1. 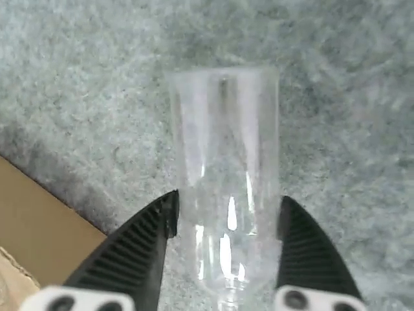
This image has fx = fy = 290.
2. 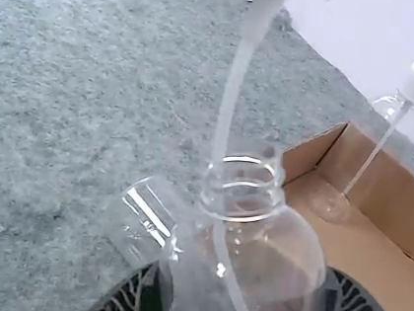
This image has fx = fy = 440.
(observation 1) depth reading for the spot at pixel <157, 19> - 150mm
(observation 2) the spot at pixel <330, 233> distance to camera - 308mm
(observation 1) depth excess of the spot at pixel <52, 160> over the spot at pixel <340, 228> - 54mm
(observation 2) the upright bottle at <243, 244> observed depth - 110mm
